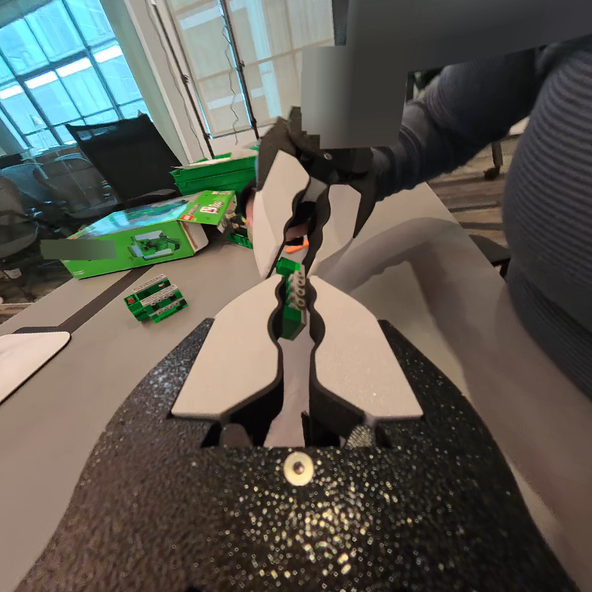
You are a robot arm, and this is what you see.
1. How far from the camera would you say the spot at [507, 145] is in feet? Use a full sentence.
From the viewpoint of this photo, the spot at [507, 145] is 9.7 feet away.
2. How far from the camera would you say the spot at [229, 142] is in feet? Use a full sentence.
From the viewpoint of this photo, the spot at [229, 142] is 13.0 feet away.
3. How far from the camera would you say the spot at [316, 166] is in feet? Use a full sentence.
From the viewpoint of this photo, the spot at [316, 166] is 0.6 feet away.
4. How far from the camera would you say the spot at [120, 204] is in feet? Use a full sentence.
From the viewpoint of this photo, the spot at [120, 204] is 9.8 feet away.
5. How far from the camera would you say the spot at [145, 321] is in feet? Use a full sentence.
From the viewpoint of this photo, the spot at [145, 321] is 1.1 feet away.
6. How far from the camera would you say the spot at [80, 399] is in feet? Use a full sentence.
From the viewpoint of this photo, the spot at [80, 399] is 0.8 feet away.
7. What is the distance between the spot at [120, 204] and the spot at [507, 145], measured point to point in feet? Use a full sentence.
The vector from the spot at [120, 204] to the spot at [507, 145] has a length of 15.4 feet.
